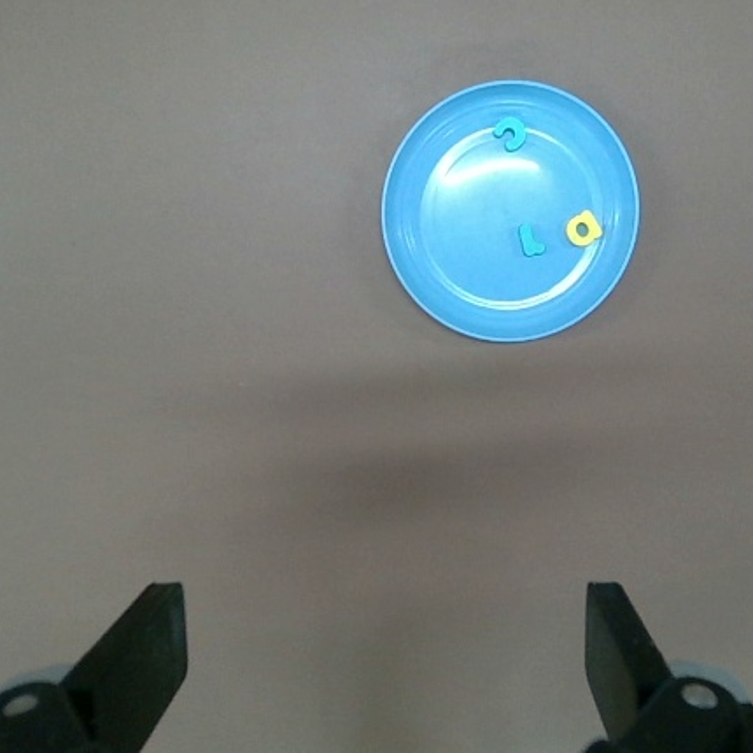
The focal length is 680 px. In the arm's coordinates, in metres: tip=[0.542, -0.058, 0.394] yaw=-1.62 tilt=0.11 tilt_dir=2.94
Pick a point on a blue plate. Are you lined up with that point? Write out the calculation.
Blue plate: pixel (508, 193)
Spot straight below the gripper: (425, 322)
Error right in the image: about 0.068 m
Error up in the image: about 0.102 m
Image right, in the arm's axes = (cos(yaw), sin(yaw)) = (cos(-1.62), sin(-1.62)) = (-0.049, -0.999)
Image up, in the arm's axes = (-sin(yaw), cos(yaw)) = (0.999, -0.049)
Move = error right * image right + error up * image up = 0.068 * (-0.049, -0.999) + 0.102 * (0.999, -0.049) = (0.099, -0.073) m
New position = tip + move = (0.542, -0.058) + (0.099, -0.073) = (0.641, -0.131) m
Distance to move = sqrt(0.099^2 + (-0.073)^2) = 0.123 m
Lined up (within 0.02 m)? 0.123 >= 0.02, so no
